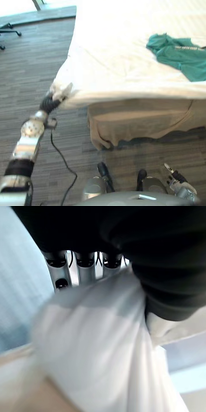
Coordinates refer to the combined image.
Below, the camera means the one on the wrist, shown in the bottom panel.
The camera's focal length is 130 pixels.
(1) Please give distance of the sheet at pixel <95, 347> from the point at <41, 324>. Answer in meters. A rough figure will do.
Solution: 0.05 m.
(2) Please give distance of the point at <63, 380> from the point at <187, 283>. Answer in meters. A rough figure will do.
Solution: 0.11 m.
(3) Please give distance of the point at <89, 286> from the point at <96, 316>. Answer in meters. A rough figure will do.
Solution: 0.03 m.
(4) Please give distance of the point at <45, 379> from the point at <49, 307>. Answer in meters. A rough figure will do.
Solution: 0.06 m.
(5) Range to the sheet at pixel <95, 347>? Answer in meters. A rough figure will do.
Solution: 0.09 m.
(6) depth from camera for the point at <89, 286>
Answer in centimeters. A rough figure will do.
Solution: 11 cm.
